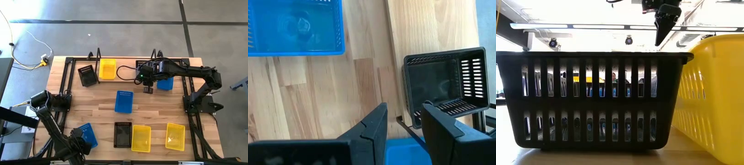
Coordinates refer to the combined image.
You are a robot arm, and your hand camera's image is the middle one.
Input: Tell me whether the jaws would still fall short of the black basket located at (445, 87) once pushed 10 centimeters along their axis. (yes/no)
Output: Yes.
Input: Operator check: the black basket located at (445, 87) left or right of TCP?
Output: Right, as far as I can tell.
